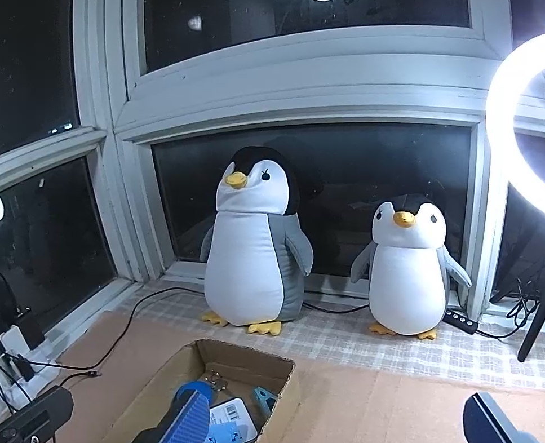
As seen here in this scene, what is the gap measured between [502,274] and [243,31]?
61.0 cm

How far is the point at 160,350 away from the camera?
0.550m

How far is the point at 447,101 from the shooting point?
16.17 inches

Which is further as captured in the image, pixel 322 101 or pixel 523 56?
pixel 322 101

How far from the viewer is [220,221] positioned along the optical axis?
1.894ft

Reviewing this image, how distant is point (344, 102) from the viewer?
1.580 feet

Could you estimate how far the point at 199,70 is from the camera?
1.901ft

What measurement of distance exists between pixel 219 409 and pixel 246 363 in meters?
0.081

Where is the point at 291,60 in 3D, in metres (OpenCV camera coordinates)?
(0.019, -0.250, 0.498)

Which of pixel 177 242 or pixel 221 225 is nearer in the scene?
pixel 221 225

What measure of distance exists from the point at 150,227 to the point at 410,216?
584 mm

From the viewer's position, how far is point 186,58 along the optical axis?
2.000ft

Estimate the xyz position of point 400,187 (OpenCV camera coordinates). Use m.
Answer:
(0.207, -0.062, 0.547)

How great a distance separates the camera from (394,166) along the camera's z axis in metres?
0.540

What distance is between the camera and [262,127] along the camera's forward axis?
62.1 cm

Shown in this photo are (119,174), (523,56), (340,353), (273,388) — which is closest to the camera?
(523,56)

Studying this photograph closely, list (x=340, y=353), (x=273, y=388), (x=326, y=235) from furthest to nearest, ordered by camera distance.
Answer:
1. (x=326, y=235)
2. (x=340, y=353)
3. (x=273, y=388)

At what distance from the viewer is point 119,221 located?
2.489 ft

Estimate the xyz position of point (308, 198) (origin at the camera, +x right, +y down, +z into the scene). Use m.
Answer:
(0.065, -0.043, 0.635)

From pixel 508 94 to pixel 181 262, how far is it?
75.2cm

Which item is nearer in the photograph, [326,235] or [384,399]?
[384,399]

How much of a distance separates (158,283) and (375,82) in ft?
2.087

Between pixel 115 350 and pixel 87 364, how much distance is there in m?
0.063
